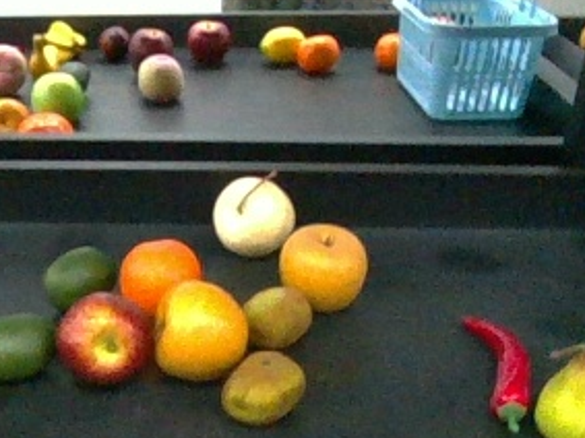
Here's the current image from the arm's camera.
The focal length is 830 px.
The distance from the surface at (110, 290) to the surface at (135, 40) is 122.0 cm.
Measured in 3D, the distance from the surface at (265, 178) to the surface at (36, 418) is 47.5 cm.
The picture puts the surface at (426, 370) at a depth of 78.2 cm.
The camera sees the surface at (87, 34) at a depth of 217.1 cm.
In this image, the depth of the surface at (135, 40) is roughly 194.1 cm.
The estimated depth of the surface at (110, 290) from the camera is 83.7 cm.
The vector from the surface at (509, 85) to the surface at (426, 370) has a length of 100.5 cm.
